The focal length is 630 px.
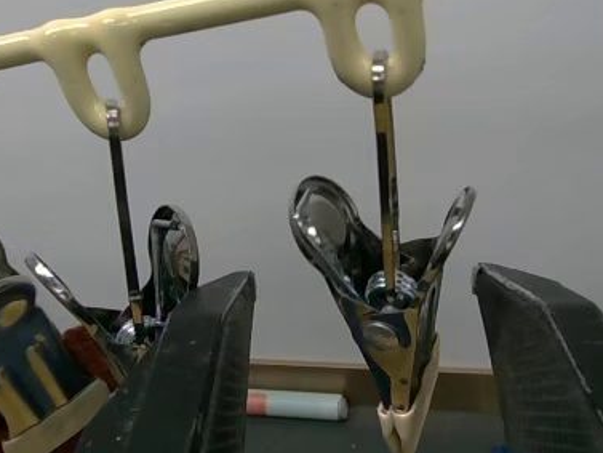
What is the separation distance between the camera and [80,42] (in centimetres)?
13.1

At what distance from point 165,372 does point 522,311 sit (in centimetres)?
4.8

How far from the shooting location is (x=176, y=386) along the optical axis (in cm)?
7.0

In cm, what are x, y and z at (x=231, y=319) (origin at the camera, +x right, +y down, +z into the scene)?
(-0.9, 1.2, 8.3)

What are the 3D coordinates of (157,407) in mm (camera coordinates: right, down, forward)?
(-16, 19, 68)

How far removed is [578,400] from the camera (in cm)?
6.8

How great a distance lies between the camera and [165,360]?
74mm

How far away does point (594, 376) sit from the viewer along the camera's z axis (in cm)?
6.8

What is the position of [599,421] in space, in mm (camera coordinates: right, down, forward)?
(31, 20, 64)

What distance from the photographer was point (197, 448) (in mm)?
64

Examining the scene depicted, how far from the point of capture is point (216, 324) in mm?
79

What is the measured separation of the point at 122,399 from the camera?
71mm

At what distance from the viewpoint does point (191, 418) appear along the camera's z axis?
0.216ft
